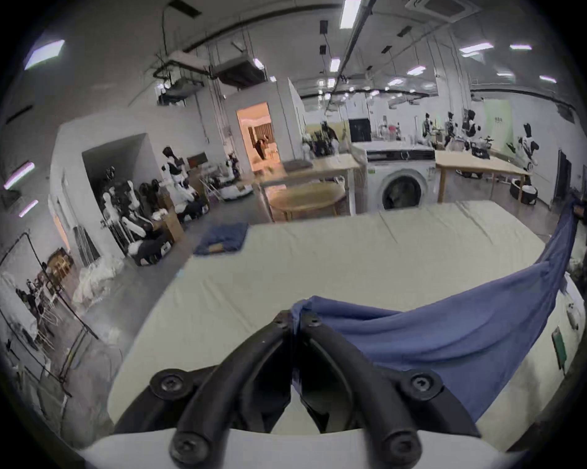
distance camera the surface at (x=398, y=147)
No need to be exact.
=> 40 in.
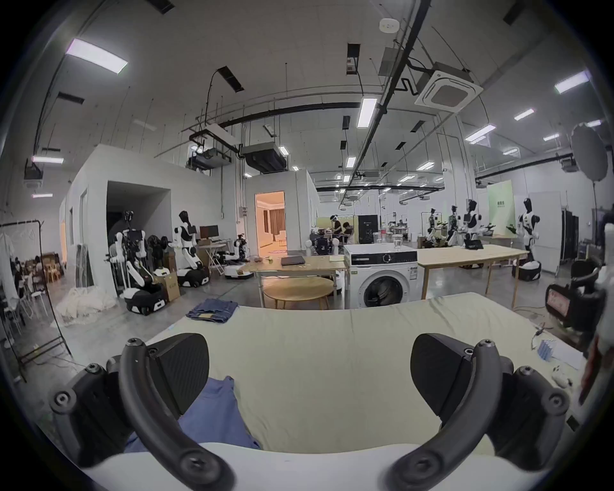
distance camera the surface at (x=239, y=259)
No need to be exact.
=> 144 in.
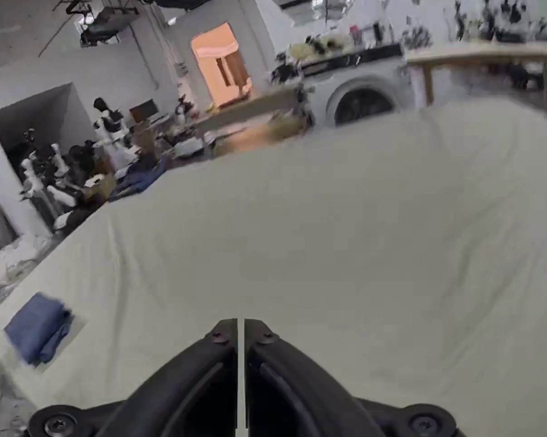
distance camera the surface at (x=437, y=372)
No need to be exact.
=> 8 in.
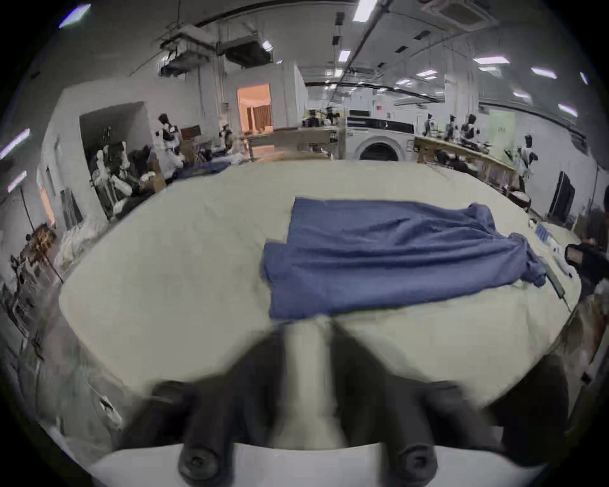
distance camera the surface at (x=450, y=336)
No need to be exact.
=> 6 in.
